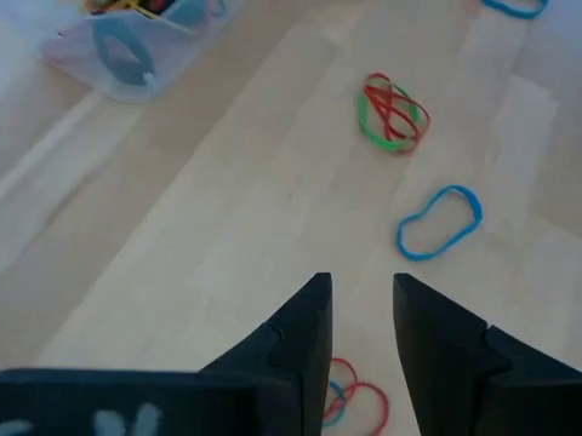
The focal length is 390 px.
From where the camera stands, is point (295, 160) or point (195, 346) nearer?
point (195, 346)

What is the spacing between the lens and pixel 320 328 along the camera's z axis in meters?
0.073

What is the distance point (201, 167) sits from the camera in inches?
10.84

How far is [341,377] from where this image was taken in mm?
225

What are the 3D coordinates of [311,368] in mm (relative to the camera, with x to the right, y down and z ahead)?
(3, 25, 63)

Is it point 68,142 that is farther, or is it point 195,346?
point 68,142

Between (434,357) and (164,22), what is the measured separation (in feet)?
0.999

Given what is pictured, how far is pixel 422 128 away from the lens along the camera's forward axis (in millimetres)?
303

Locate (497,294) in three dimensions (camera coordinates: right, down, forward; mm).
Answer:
(138, 51, 252)

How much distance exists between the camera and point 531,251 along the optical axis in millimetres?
267

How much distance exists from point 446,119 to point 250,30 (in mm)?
178

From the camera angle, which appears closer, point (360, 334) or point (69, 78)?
point (360, 334)

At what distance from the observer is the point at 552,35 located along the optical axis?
0.362m

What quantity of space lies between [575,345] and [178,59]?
34.9 cm

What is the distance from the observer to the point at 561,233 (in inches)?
10.83

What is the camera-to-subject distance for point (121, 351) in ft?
0.734

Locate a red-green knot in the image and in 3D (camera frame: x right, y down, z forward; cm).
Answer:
[392,112], at (8.0, -8.4, 30.7)
